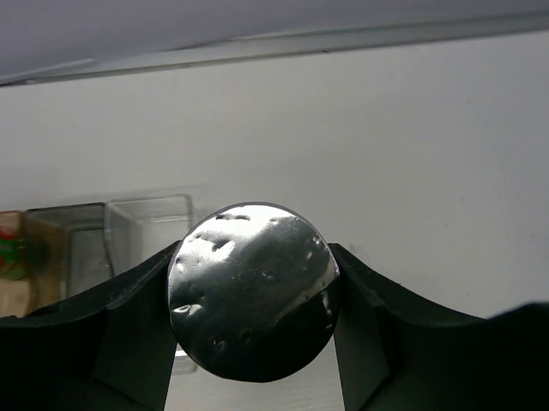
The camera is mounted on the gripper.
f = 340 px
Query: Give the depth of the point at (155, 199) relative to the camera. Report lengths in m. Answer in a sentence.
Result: Measured from the camera, the point at (155, 199) is 0.32 m away.
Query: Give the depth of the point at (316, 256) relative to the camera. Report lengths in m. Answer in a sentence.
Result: Measured from the camera, the point at (316, 256) is 0.11 m away.
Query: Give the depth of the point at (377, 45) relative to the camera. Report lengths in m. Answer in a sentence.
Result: Measured from the camera, the point at (377, 45) is 0.44 m away.
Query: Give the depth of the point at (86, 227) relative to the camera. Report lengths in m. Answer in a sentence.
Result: Measured from the camera, the point at (86, 227) is 0.37 m away.
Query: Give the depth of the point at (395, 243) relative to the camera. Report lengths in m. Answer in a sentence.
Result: Measured from the camera, the point at (395, 243) is 0.37 m away.
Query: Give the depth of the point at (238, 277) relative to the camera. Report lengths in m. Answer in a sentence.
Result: Measured from the camera, the point at (238, 277) is 0.10 m away.
